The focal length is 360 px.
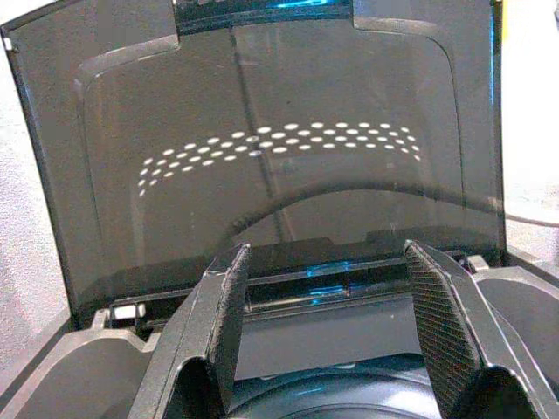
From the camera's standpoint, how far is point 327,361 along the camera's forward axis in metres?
0.349

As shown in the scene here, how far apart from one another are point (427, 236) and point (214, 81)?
24.4 centimetres

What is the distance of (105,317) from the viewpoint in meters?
0.309

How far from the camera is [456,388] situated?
7.5 cm

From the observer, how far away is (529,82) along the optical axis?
50.7cm

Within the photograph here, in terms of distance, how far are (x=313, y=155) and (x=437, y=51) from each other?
14.1cm

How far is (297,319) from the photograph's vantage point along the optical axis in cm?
33.0

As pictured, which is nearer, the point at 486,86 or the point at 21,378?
the point at 21,378

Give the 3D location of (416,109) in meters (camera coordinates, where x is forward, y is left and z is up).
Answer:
(0.317, -0.120, 0.089)

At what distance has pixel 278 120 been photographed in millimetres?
306

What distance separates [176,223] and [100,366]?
0.422ft

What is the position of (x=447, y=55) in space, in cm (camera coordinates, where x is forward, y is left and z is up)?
(30.9, -14.5, 13.5)

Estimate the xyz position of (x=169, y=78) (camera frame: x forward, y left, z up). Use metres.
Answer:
(0.288, 0.091, 0.106)

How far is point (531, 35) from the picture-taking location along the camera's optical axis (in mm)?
492

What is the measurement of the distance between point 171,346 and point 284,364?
303 mm

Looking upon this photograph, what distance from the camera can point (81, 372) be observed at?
0.271 metres

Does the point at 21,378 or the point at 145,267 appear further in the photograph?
the point at 145,267

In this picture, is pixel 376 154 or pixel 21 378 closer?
pixel 21 378

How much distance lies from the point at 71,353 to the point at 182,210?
0.139m

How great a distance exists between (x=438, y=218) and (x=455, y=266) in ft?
0.909

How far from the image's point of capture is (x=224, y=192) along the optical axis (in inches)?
12.48
